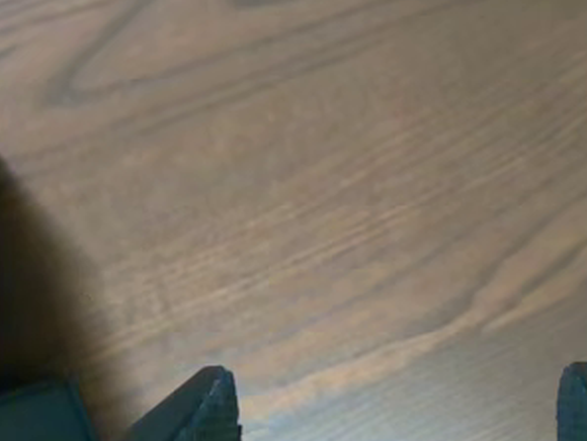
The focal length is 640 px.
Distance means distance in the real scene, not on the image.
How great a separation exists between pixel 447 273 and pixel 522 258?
4.7 centimetres

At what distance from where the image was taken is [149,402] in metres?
0.41

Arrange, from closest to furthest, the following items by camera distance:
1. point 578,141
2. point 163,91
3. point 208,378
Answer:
point 208,378 < point 578,141 < point 163,91

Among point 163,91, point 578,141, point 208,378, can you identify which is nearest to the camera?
point 208,378

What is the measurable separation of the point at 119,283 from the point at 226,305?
6.8cm

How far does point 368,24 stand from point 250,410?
24.9cm

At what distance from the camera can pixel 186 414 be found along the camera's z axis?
8.0 centimetres

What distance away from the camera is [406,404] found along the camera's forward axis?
0.38 m

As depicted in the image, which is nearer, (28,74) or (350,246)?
(350,246)

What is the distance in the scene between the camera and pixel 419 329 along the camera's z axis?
1.252 ft

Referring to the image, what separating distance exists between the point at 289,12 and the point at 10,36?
7.24 inches

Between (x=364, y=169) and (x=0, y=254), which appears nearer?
(x=364, y=169)

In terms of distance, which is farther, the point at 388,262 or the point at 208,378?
the point at 388,262

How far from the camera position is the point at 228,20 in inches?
16.55

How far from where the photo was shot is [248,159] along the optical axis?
40.9 cm

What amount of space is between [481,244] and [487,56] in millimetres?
120

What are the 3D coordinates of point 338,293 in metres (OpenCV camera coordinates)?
(0.029, 0.044, 0.392)

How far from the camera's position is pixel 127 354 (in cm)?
41.0

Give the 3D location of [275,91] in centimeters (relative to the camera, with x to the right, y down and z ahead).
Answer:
(-1.0, -8.2, 41.0)

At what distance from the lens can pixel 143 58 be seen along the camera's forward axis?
42.7 centimetres

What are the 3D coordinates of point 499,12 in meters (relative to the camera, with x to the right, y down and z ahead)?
(0.132, -0.134, 0.391)

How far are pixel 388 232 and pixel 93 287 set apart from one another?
184mm

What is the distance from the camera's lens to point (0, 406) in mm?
344
